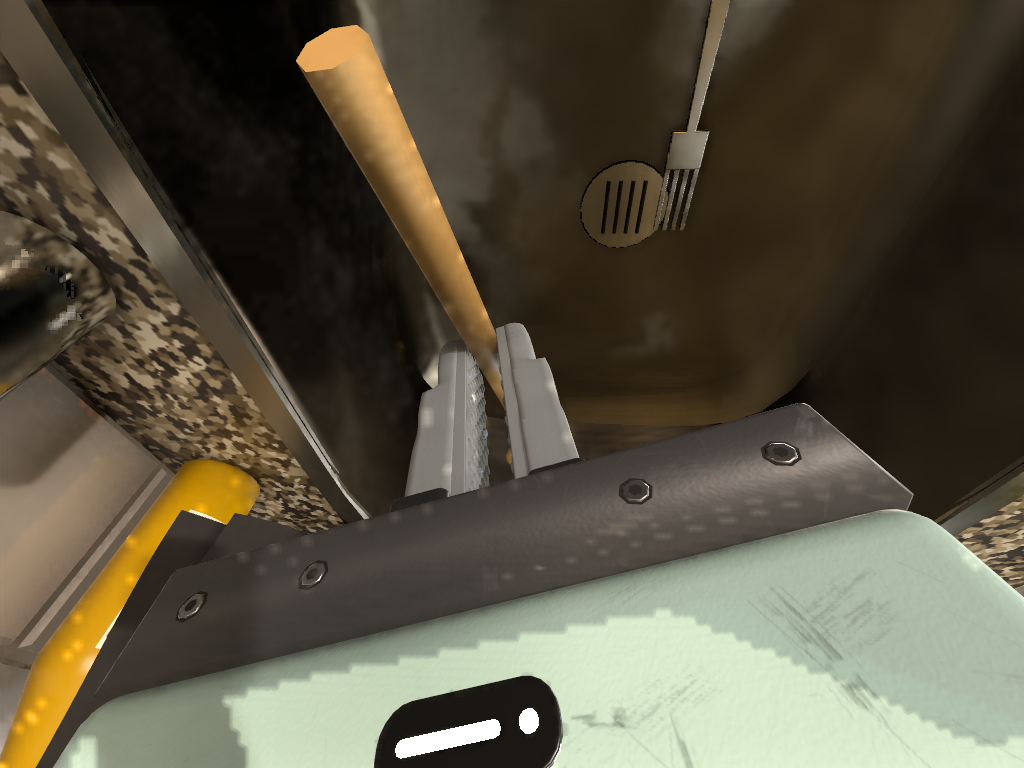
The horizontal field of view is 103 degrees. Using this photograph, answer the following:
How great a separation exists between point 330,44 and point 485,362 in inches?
3.77

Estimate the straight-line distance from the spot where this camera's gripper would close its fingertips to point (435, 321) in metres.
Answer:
0.23

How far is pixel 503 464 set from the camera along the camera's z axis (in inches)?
15.26

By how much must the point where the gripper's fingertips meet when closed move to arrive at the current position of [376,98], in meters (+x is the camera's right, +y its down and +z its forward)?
(-0.013, -0.035, -0.086)

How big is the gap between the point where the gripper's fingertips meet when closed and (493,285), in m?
0.20

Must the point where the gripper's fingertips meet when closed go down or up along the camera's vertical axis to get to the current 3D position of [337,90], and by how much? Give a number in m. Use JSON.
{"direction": "up", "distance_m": 0.034}

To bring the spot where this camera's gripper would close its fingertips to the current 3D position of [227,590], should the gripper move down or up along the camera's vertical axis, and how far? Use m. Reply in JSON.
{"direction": "down", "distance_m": 0.044}

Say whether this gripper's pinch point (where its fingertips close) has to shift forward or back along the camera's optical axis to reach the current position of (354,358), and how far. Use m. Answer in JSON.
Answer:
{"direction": "forward", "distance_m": 0.121}

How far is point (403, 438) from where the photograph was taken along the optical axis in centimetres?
34.6

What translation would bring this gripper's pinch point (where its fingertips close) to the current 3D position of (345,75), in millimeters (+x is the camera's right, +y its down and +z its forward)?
(-16, -35, -91)

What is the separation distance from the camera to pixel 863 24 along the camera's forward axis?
0.687 ft

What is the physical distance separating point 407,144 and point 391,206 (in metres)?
0.01

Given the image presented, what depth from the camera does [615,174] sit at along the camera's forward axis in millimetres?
268

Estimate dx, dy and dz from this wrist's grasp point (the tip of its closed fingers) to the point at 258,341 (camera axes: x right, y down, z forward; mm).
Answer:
(-107, -9, 34)

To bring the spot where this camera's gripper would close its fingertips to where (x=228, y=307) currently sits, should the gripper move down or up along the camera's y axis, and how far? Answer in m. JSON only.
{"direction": "up", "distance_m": 0.021}

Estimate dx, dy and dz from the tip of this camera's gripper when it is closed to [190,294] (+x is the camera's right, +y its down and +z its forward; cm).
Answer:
(-12.0, -2.5, 1.1)

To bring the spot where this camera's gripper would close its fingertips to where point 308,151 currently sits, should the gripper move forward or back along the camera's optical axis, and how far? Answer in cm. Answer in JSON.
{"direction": "forward", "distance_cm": 6.1}

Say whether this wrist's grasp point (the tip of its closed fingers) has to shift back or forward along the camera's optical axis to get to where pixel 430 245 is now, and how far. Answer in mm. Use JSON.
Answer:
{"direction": "back", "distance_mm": 59}

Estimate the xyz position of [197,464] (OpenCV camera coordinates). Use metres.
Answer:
(-0.194, 0.050, 0.251)
